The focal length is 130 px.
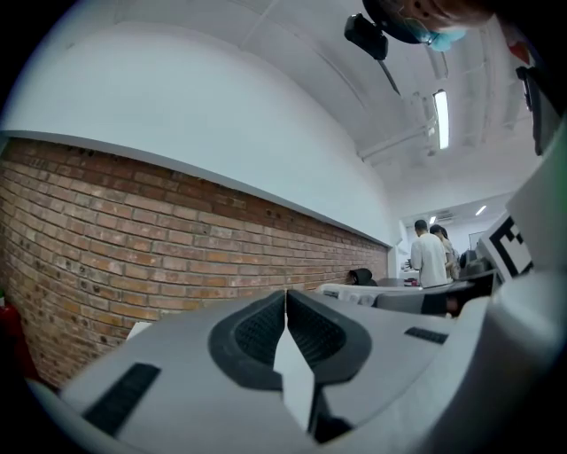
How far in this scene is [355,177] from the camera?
4.969 feet

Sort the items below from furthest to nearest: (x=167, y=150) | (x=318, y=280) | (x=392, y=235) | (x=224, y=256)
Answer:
(x=392, y=235), (x=318, y=280), (x=224, y=256), (x=167, y=150)

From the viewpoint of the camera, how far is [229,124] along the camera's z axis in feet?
1.849

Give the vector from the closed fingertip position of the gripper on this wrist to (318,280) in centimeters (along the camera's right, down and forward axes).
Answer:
(25.8, 36.8, 86.6)

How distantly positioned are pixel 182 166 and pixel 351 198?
1406 millimetres

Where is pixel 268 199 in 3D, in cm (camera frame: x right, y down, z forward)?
(-8.6, -14.8, 74.0)

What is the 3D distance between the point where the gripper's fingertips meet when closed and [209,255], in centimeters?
57.7

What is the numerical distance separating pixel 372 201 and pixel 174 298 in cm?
242.0

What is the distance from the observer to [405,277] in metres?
2.866

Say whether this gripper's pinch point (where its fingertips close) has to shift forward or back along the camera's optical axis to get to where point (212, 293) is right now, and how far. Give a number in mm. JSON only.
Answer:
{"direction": "forward", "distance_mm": 423}

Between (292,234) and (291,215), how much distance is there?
13.5cm

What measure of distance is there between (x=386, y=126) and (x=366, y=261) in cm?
219.0

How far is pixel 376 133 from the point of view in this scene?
5.649 ft

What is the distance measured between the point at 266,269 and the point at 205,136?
0.730 metres

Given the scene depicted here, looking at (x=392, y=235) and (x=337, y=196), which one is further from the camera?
(x=392, y=235)

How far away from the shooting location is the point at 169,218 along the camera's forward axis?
0.476 m

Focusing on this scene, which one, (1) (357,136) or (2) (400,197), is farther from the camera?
(2) (400,197)

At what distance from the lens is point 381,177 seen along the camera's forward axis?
2.809 metres

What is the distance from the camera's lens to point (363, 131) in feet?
5.702

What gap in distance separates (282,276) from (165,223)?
67.1 cm

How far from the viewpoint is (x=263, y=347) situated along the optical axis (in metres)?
0.074

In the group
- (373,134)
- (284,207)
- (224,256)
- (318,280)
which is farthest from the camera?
(373,134)

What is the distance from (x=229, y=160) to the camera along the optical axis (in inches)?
21.49

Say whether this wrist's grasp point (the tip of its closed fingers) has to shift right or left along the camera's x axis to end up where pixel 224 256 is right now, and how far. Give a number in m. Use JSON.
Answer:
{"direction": "left", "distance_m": 0.294}

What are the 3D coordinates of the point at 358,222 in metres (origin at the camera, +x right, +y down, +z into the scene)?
(0.786, -0.044, 1.311)

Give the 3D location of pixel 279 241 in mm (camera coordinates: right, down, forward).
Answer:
(-28, 95, 815)

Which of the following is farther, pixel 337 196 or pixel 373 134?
pixel 373 134
